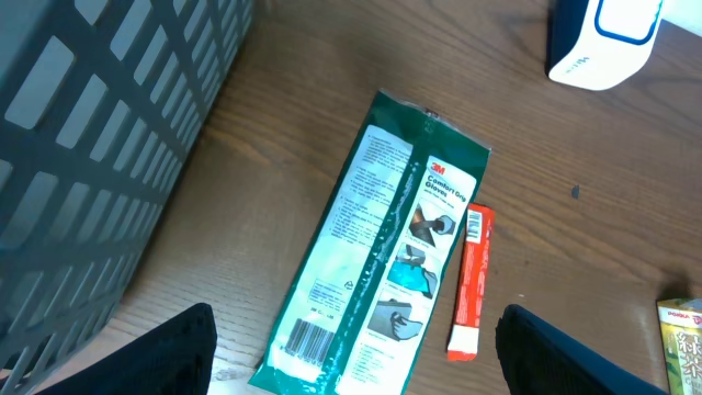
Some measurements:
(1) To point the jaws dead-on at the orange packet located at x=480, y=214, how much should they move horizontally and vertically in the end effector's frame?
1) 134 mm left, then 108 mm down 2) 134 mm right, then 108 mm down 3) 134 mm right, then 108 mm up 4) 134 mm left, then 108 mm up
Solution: 2
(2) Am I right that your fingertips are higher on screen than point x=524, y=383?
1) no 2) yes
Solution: 2
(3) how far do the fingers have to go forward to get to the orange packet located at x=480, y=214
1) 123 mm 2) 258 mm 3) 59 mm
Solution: 2
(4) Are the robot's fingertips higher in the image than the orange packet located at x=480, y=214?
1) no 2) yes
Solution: 1
